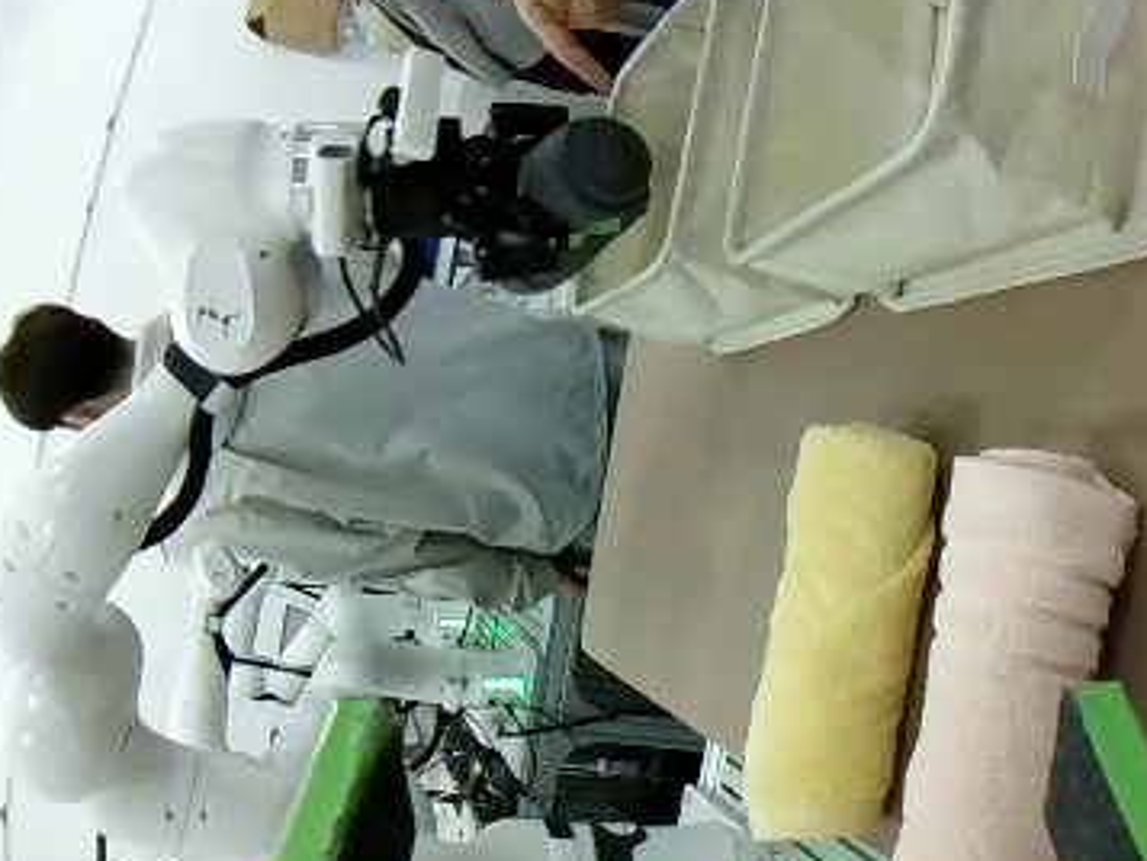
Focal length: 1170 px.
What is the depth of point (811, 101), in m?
0.705
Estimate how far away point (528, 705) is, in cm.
216.3
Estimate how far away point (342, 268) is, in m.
0.783
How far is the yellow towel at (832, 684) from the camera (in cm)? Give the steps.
Actual size ≈ 21.7 cm
Opposite edges: (806, 838), (877, 430)
Size in pixels = √((877 - 806)² + (838 - 430)²) = 414 px
Depth = focal length × actual size / size in pixels = 1170 × 21.7 / 414 = 61.3 cm
